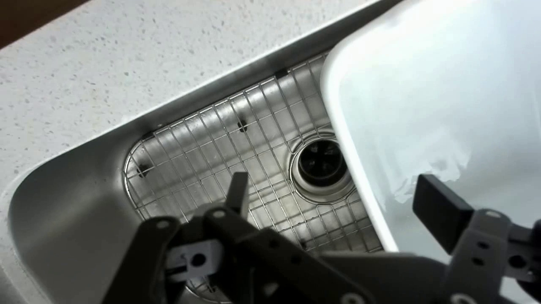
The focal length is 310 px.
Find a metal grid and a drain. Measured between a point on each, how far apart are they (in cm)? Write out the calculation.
Metal grid: at (243, 135), depth ≈ 56.1 cm
Drain: at (320, 176), depth ≈ 59.5 cm
Difference across the image ≈ 16.3 cm
Depth difference = 59.5 - 56.1 = 3.4 cm
Distance = √(difference across the image² + depth difference²) = √(16.3² + 3.4²) = 16.7 cm
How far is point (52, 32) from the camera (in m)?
0.265
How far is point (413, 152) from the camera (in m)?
0.504
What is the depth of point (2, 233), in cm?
32.5
